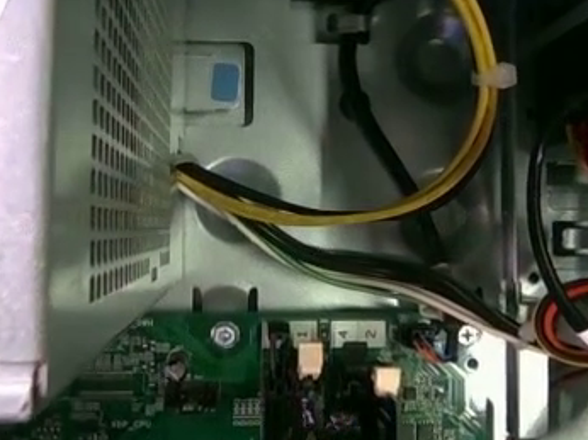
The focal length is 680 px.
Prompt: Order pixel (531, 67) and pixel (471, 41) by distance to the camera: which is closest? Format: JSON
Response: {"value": "pixel (471, 41)"}

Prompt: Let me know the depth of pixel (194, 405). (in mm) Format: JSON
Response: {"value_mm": 199}

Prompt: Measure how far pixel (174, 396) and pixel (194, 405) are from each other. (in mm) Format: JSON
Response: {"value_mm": 6}

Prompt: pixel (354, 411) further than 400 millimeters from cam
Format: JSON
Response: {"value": false}

